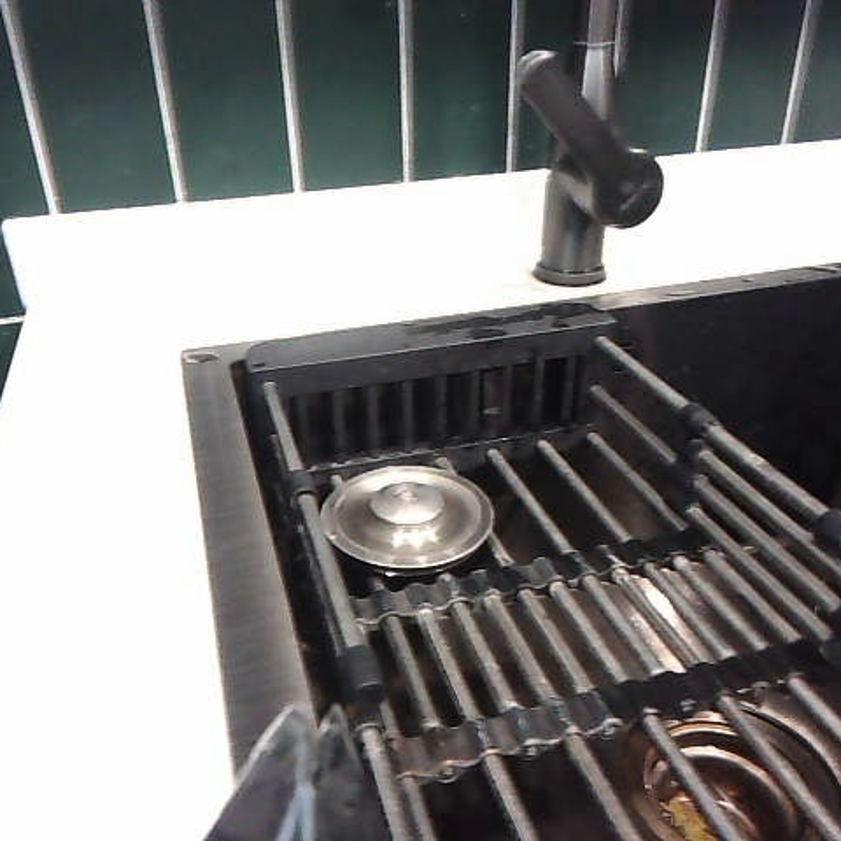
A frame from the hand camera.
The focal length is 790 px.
whats the distance gripper tips -> the round shiny drain at (409, 517)
[metres] Return JSON. -> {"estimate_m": 0.292}
